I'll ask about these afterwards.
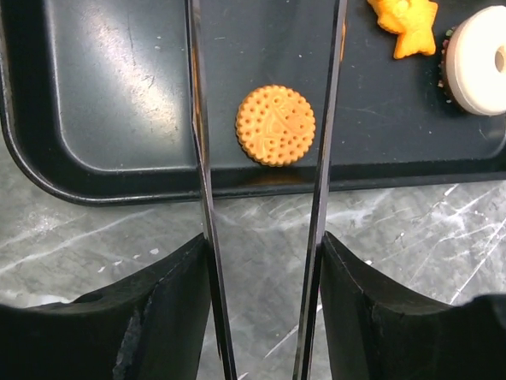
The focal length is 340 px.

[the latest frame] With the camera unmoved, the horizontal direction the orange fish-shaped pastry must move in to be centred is left.
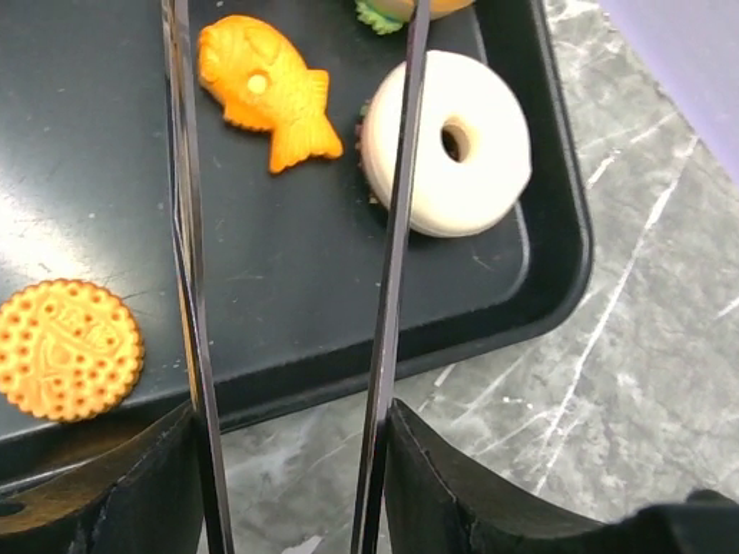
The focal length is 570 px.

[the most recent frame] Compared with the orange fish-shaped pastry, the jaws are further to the right in the image.
